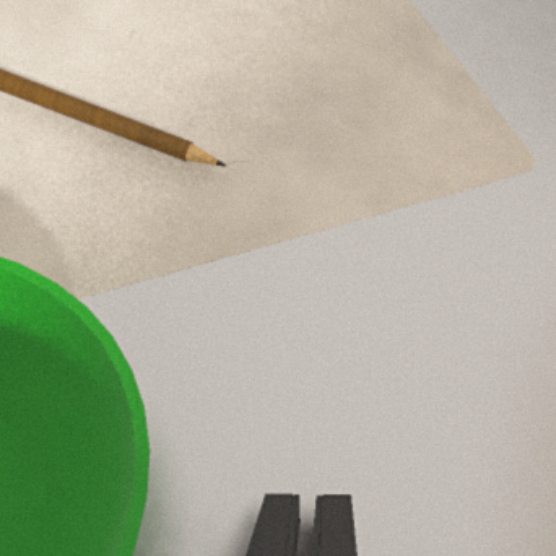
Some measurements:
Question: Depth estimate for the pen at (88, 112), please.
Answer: 227 mm

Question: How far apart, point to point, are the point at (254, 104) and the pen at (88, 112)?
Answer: 69 mm

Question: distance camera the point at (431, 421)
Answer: 191 mm

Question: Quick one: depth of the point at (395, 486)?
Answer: 177 mm

